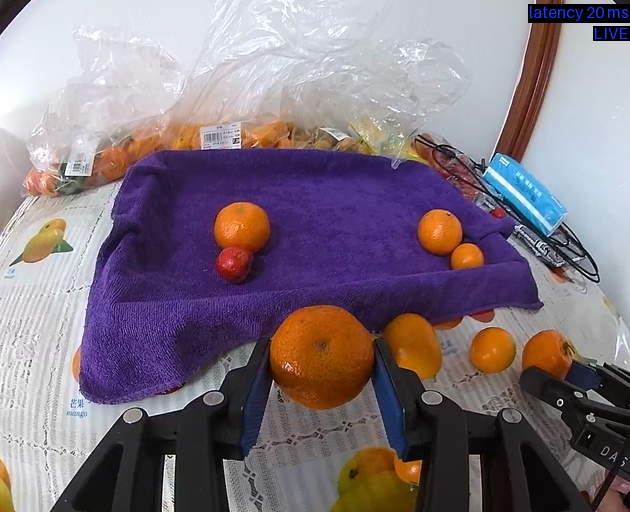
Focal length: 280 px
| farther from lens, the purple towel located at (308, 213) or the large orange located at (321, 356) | the purple towel |
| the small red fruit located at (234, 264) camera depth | 16.9 cm |
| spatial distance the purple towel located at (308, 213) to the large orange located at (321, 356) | 18.3 cm |
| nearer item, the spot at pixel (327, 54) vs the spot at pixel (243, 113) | the spot at pixel (327, 54) |
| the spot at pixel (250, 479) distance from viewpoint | 9.6 cm |
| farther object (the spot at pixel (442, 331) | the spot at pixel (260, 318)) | the spot at pixel (442, 331) |
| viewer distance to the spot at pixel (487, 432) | 5.6 cm |
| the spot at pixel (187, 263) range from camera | 18.7 cm |
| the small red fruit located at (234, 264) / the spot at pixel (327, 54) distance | 17.3 cm |
